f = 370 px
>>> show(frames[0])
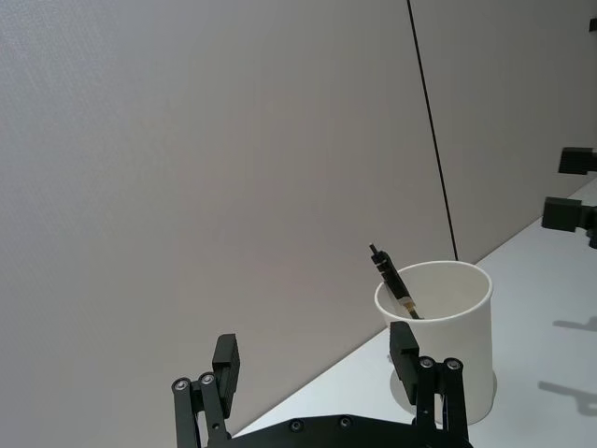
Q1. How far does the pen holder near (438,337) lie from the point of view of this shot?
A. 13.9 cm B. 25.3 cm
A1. B

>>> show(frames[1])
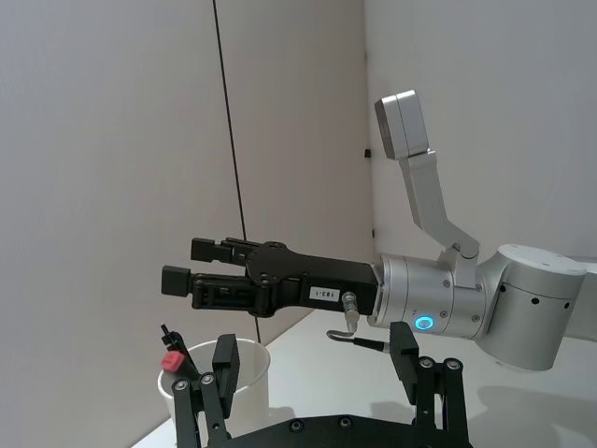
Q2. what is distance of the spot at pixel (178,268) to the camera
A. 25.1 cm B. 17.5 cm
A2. A

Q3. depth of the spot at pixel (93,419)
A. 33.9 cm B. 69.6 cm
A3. A

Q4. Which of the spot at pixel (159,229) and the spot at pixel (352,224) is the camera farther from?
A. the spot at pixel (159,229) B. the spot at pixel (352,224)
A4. B

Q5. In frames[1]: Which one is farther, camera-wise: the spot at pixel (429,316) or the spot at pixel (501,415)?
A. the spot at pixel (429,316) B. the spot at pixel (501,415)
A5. B

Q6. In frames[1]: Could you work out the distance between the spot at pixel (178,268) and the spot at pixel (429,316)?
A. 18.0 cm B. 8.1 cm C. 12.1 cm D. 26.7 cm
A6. A

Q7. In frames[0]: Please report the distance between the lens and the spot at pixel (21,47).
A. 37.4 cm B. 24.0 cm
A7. B

